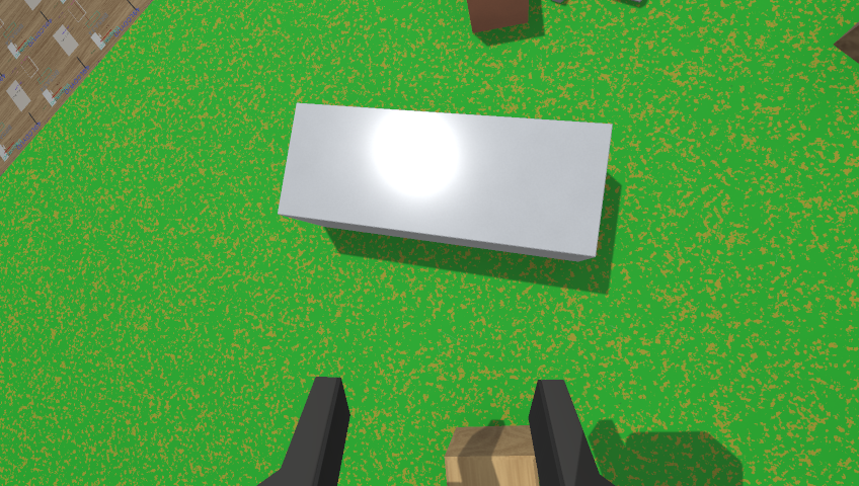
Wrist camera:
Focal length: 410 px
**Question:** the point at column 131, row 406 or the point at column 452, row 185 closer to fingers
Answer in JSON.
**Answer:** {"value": "point at column 452, row 185"}

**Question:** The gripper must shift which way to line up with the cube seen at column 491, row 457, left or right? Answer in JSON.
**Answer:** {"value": "right"}

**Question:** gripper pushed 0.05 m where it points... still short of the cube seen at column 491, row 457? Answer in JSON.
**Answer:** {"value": false}

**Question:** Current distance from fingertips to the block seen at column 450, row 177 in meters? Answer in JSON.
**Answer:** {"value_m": 0.105}

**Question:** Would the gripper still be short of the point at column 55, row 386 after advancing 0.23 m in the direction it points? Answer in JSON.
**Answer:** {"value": false}

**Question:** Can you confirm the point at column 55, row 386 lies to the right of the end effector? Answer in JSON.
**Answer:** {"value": false}

